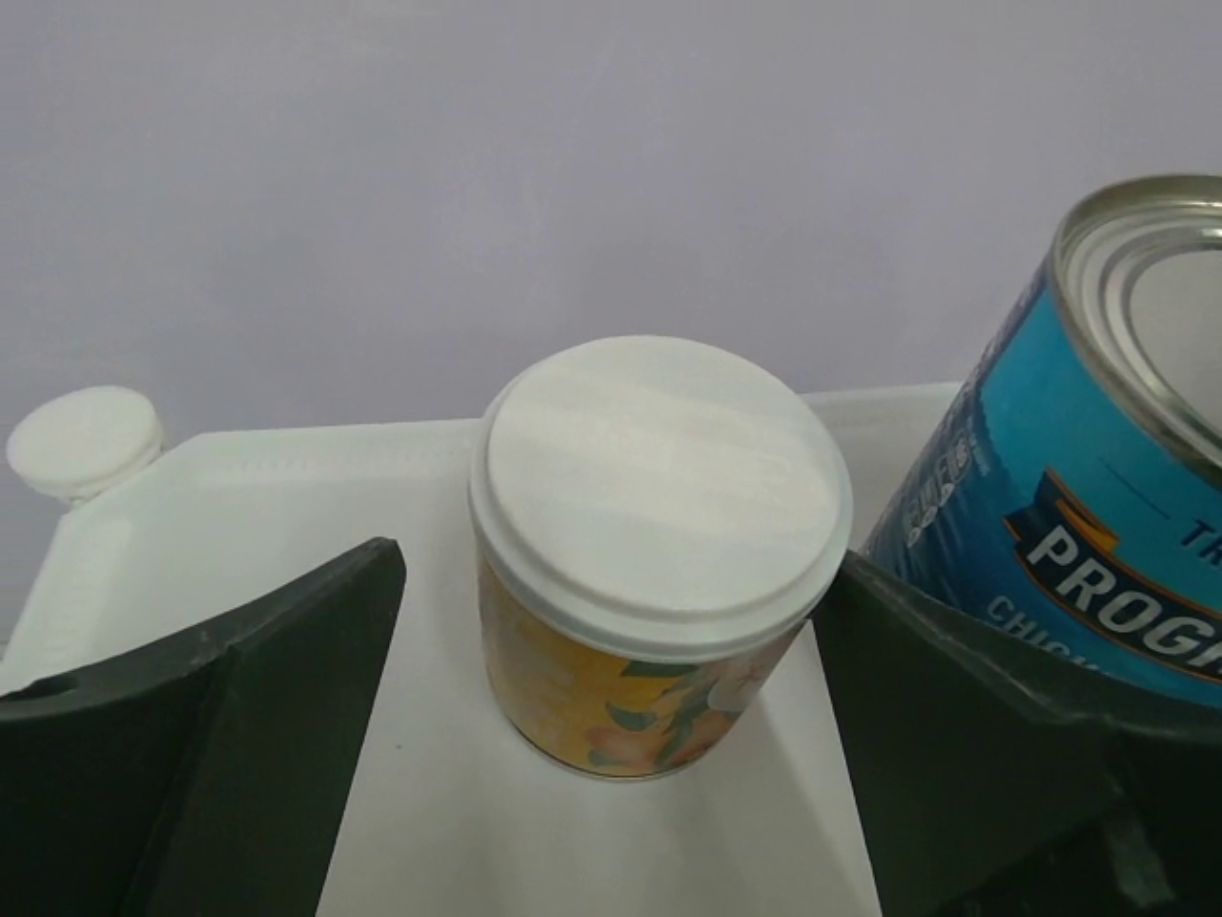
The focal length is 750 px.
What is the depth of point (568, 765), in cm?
15.7
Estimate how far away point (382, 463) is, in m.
0.206
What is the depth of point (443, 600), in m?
0.182
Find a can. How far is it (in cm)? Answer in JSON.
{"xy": [1058, 505], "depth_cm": 10.8}
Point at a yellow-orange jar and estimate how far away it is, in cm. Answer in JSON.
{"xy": [663, 501], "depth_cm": 12.0}
